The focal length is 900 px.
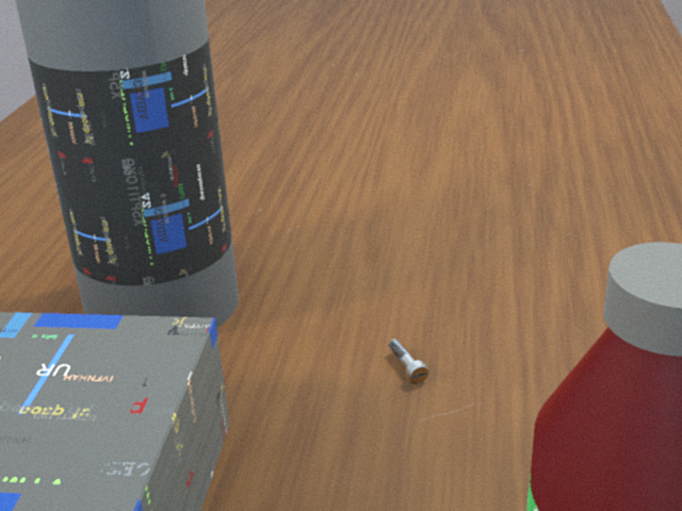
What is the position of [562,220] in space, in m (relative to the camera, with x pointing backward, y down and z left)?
(-0.595, -0.023, -0.147)

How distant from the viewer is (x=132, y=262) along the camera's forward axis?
1.513ft

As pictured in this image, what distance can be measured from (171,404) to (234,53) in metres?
0.652

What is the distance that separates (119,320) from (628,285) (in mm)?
255

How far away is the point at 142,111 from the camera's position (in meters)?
0.424

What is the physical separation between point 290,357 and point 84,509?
18.6cm

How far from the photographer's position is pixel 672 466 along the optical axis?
21.0 centimetres

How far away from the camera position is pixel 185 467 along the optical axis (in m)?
0.359

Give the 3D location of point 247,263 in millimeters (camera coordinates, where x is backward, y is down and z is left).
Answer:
(-563, 5, 58)

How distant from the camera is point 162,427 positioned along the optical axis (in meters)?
0.337

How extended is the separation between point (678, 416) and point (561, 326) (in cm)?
28.4

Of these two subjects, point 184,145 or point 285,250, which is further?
point 285,250

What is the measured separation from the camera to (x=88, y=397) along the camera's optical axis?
0.354 meters

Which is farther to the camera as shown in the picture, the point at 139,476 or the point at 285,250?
the point at 285,250

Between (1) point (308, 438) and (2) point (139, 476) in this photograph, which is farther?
(1) point (308, 438)

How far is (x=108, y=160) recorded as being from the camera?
1.420 feet

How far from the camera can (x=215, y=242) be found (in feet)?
1.582
